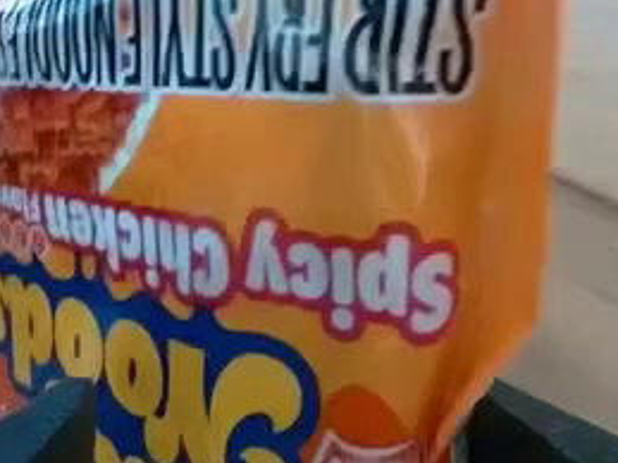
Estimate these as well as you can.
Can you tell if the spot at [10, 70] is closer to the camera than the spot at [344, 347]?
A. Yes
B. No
B. No

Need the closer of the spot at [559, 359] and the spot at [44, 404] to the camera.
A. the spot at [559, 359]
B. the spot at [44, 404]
B. the spot at [44, 404]

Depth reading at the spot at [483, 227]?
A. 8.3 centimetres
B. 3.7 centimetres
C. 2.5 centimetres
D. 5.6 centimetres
A. 8.3 centimetres

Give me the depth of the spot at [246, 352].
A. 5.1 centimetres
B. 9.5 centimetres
B. 9.5 centimetres

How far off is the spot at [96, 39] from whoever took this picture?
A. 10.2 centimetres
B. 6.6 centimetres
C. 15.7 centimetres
A. 10.2 centimetres

